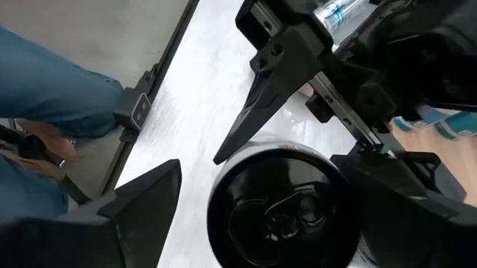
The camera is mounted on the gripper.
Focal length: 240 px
(1) Which way should the gripper move sideways to line up with the can at [437, 115], left or right? Answer in JSON.
Solution: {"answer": "right"}
(2) Is the canned beverage at [457, 127] right or left of the gripper's fingertips from this viewpoint? Answer in JSON.
Solution: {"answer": "right"}
(3) Does pushing the gripper 100 mm ahead make its fingertips overshoot the can at [437, 115]? Answer in JSON.
Solution: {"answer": false}
(4) Say the robot moves its gripper 380 mm forward in the direction it's pointing. Would the fingertips end up short of where they'd be level with the canned beverage at [457, 127]? Answer in JSON.
Solution: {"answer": false}
